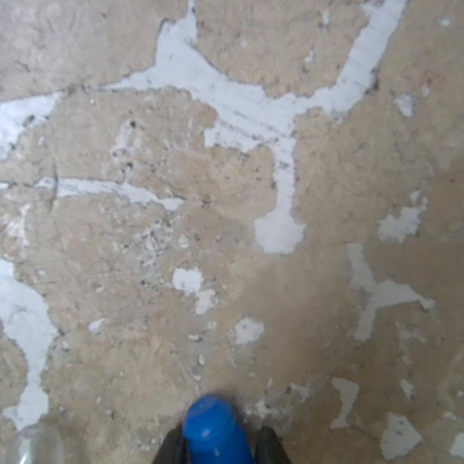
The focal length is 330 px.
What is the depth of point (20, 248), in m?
0.083
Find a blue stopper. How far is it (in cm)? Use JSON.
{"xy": [223, 462], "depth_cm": 8.6}
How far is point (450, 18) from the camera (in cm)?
8.5
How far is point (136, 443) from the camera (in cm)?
9.6
